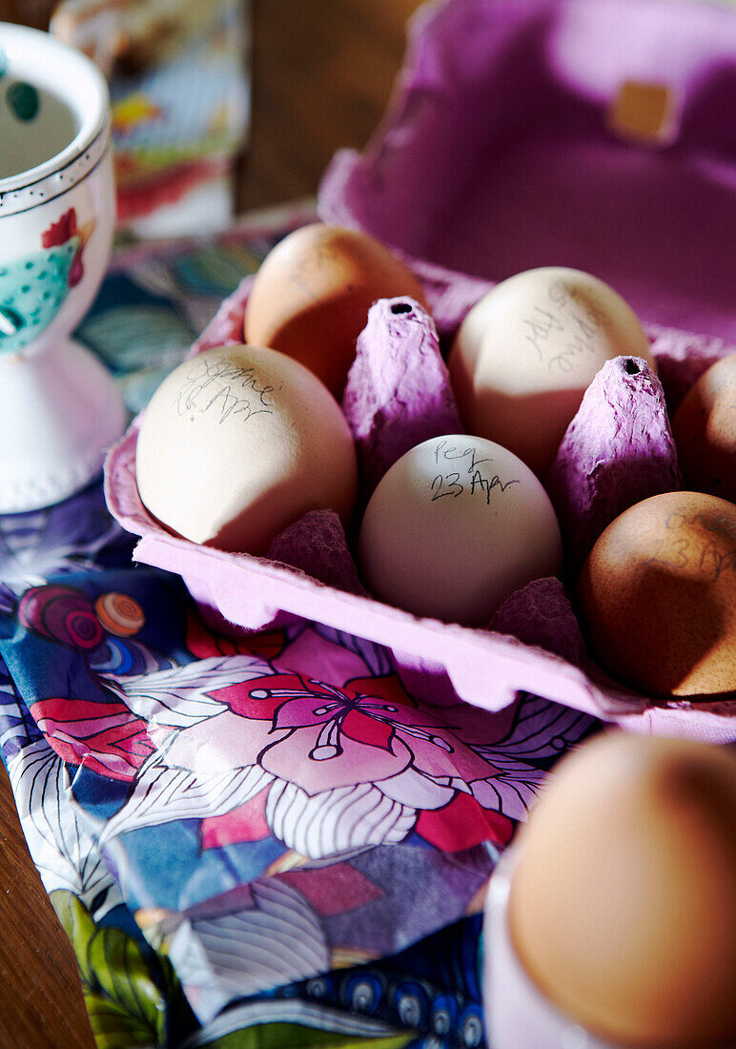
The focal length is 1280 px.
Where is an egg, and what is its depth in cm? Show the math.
Position in the image: (242, 449)
Edges: (135, 458), (351, 441)
Apparent size = √((351 - 135)² + (458 - 441)²) = 217 px
Actual size ≈ 4.5 cm
Depth = focal length × actual size / apparent size = 1280 × 4.5 / 217 = 26.5 cm
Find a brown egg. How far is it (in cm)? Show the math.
Position in the image: (323, 296)
Edges: (254, 344), (386, 248)
Apparent size = √((386 - 254)² + (344 - 248)²) = 163 px
Actual size ≈ 3.8 cm
Depth = focal length × actual size / apparent size = 1280 × 3.8 / 163 = 29.8 cm
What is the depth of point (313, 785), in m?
0.241
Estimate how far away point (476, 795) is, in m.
0.247
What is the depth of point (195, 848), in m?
0.236
